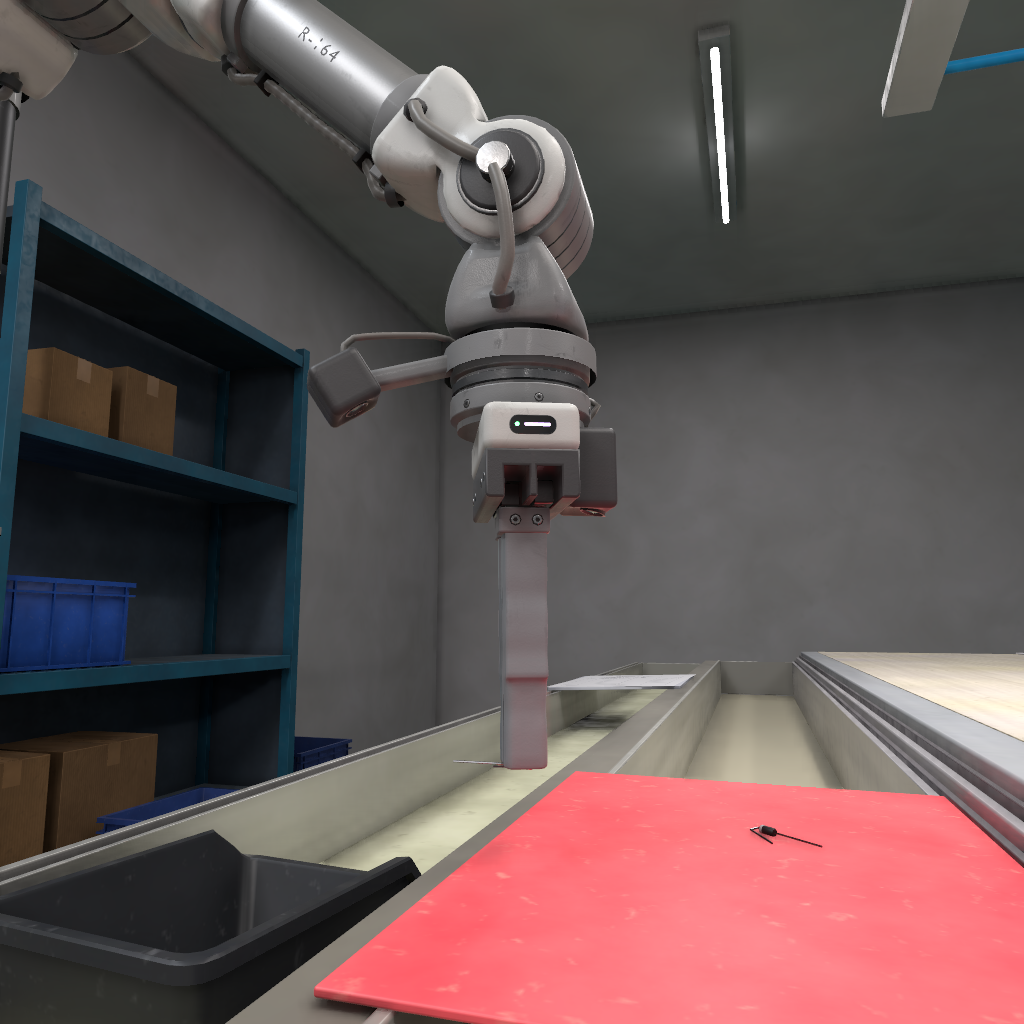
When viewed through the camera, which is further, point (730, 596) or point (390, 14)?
point (730, 596)

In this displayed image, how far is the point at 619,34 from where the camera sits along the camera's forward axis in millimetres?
2615

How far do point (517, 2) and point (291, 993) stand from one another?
284.8 centimetres

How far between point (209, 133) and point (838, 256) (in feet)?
10.20

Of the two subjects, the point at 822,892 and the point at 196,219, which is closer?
the point at 822,892

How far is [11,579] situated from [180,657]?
0.89 metres

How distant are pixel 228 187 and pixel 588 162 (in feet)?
4.88

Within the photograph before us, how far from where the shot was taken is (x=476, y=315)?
0.34 m

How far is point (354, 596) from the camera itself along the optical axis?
4.10 m

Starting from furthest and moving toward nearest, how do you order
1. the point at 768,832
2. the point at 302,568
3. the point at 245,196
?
the point at 302,568 > the point at 245,196 > the point at 768,832

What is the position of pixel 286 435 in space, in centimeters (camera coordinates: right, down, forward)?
(-84.9, -28.8, 298.2)

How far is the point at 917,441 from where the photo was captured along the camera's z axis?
4469 mm

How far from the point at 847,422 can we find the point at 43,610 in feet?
13.62

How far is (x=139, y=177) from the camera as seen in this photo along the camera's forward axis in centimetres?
273.6

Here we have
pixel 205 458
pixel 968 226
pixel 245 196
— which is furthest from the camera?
pixel 968 226

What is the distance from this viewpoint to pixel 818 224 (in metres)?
3.85

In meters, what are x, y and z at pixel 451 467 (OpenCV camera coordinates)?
(-0.403, -0.296, 5.274)

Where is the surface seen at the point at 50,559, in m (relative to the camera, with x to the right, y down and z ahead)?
(-1.348, 0.139, 2.315)

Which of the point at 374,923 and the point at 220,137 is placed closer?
the point at 374,923

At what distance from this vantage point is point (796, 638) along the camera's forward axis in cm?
451.4

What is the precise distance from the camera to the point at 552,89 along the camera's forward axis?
9.466ft

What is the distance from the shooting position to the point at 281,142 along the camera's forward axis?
3208 mm

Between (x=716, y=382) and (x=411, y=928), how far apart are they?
4.85 m
